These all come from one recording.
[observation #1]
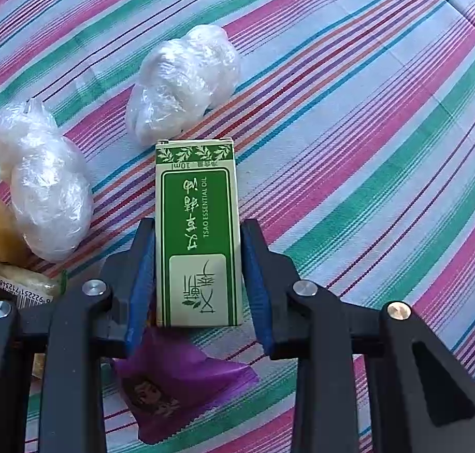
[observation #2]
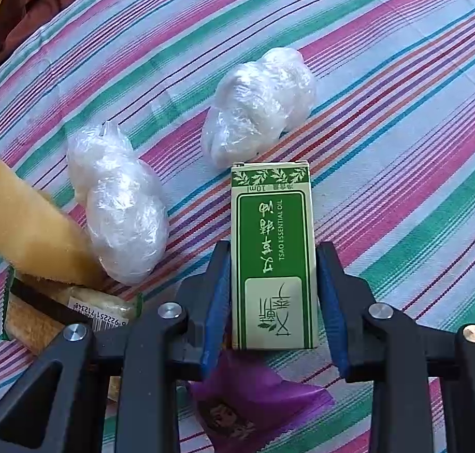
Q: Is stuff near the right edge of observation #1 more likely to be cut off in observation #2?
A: Yes
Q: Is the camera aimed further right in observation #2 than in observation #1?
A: No
